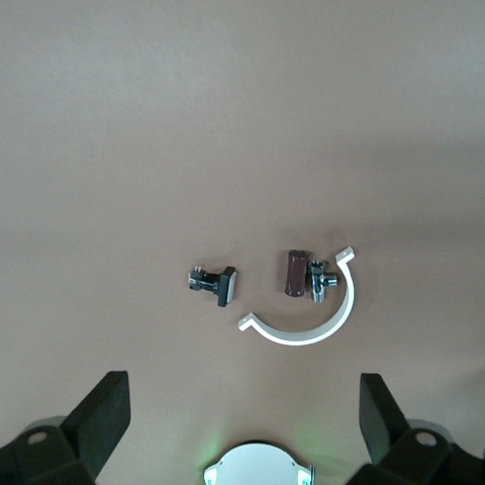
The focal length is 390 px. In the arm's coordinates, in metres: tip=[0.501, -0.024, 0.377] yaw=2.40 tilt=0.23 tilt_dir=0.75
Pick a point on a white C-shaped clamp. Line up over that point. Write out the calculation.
White C-shaped clamp: at (307, 338)
Going straight down, the gripper lands at: (265, 204)
Error right in the picture ≈ 0.058 m
Error up in the picture ≈ -0.204 m
Picture right, in the arm's axes = (cos(yaw), sin(yaw)) = (cos(2.40), sin(2.40)) = (-0.737, 0.675)
Picture up, in the arm's axes = (-sin(yaw), cos(yaw)) = (-0.675, -0.737)
Move = error right * picture right + error up * picture up = 0.058 * (-0.737, 0.675) + (-0.204) * (-0.675, -0.737) = (0.095, 0.189) m
Target = tip + move = (0.501, -0.024) + (0.095, 0.189) = (0.596, 0.165) m
Length of the move = sqrt(0.095^2 + 0.189^2) = 0.212 m
Lined up to begin with (within 0.02 m)? 0.212 >= 0.02, so no
